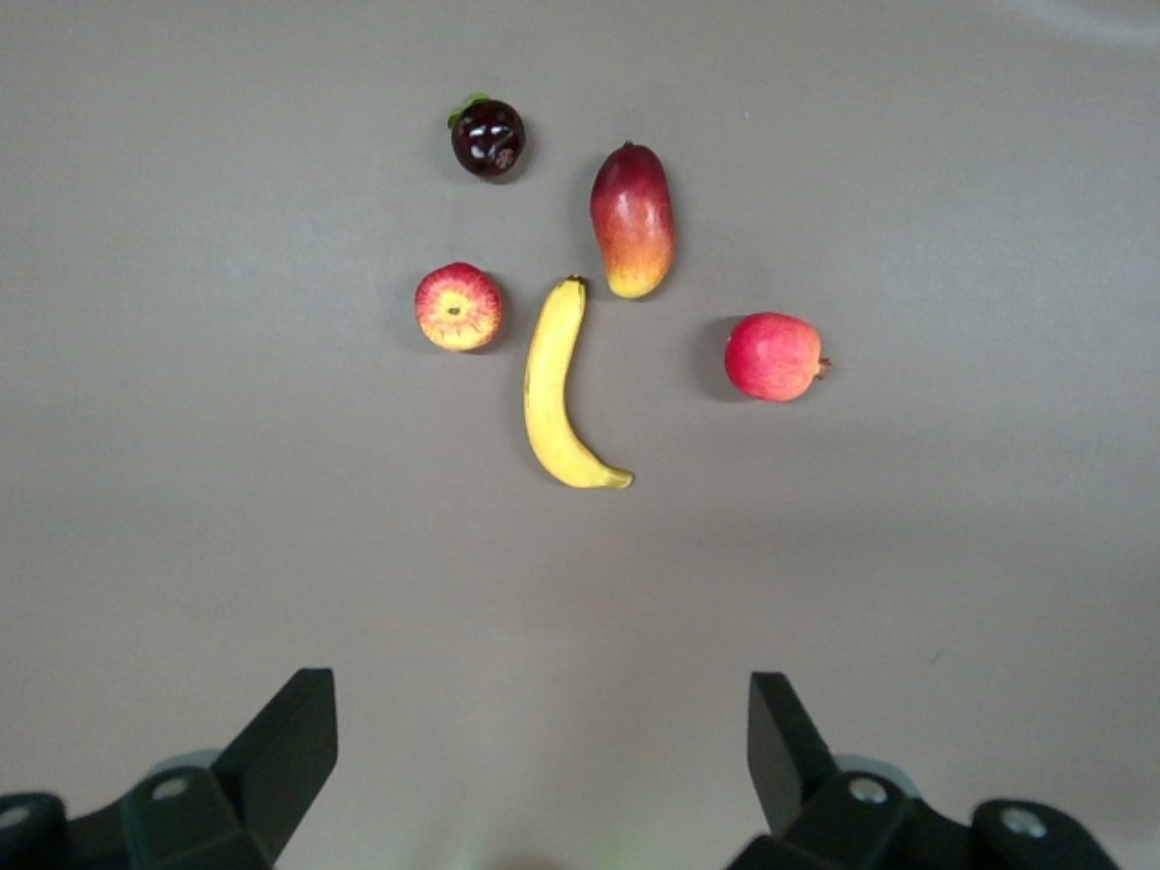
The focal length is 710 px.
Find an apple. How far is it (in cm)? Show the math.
Pixel: (457, 298)
Endpoints: (415, 307), (502, 307)
Span in the image = 502 - 415 = 87 px
Real span ≈ 7.1 cm
Distance = focal length * real span / span in the image = 710 * 7.1 / 87 = 57.9 cm
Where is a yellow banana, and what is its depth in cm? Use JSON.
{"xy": [557, 448], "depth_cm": 61.4}
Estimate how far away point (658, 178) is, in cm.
56.5
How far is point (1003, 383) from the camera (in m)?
0.632
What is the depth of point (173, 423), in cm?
64.9
